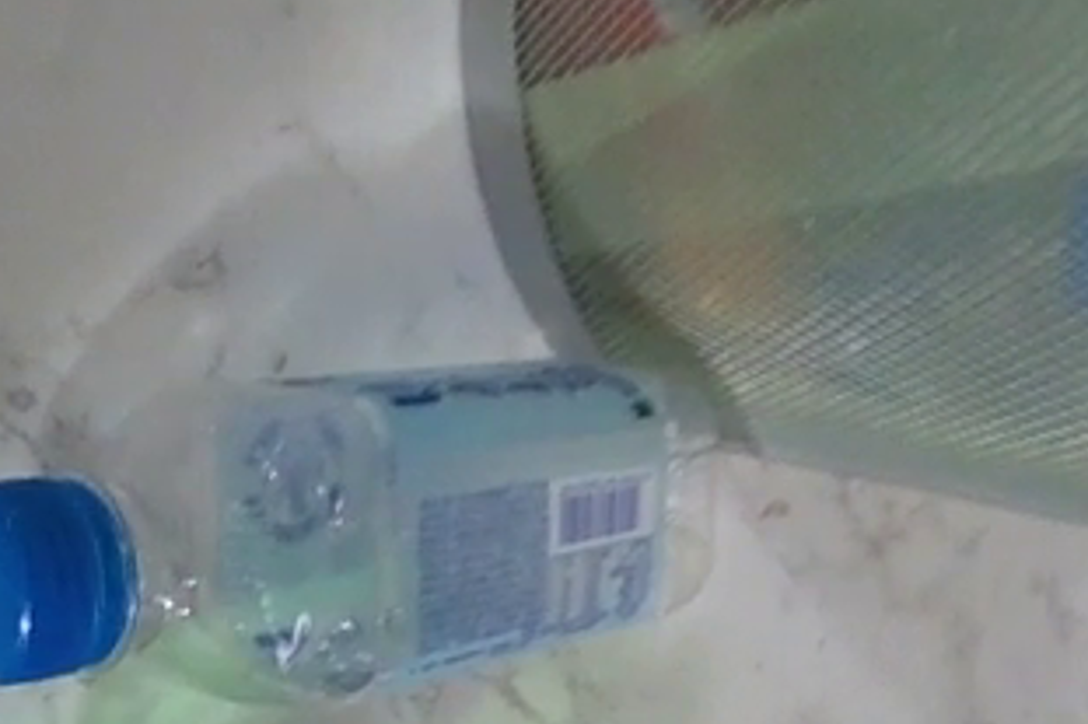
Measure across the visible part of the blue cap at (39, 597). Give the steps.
Real size ≈ 3.0 cm
Edges: (25, 481), (49, 676)
Size in pixels = sqrt((49 - 25)^2 + (676 - 481)^2) = 196 px
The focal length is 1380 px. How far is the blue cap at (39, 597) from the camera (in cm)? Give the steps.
Depth = focal length * real size / size in pixels = 1380 * 3.0 / 196 = 21.1 cm
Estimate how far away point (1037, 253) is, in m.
0.235
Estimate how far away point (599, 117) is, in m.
0.286
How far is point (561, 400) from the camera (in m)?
0.269
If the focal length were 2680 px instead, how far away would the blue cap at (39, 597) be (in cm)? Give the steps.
Depth = focal length * real size / size in pixels = 2680 * 3.0 / 196 = 41.0 cm
